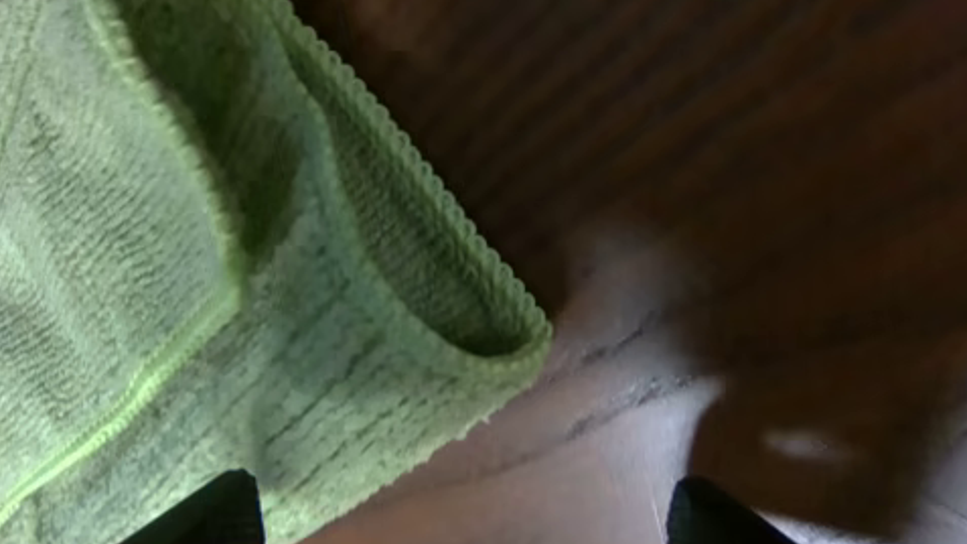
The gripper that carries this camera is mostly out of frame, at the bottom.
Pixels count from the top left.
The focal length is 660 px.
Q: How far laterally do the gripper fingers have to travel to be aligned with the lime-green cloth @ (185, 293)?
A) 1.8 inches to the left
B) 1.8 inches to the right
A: A) 1.8 inches to the left
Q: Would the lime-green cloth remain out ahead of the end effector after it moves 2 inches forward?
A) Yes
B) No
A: B) No
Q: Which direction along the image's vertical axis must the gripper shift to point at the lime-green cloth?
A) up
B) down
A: A) up
